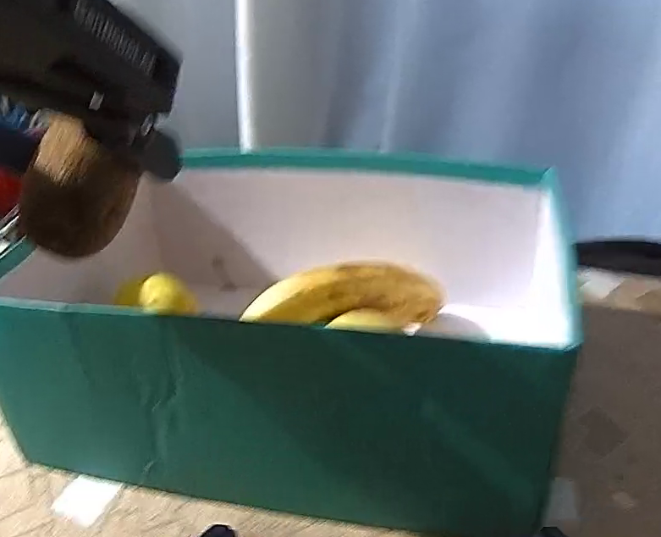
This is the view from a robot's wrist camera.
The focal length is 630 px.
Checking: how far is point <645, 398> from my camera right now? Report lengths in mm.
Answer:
around 348 millimeters
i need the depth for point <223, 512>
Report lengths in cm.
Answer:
around 29 centimeters
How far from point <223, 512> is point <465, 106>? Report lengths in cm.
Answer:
around 42 centimeters
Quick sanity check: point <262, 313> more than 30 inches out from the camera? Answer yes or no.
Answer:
no
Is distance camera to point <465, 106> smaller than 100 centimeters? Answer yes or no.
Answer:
yes
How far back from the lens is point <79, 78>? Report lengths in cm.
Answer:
around 16 centimeters
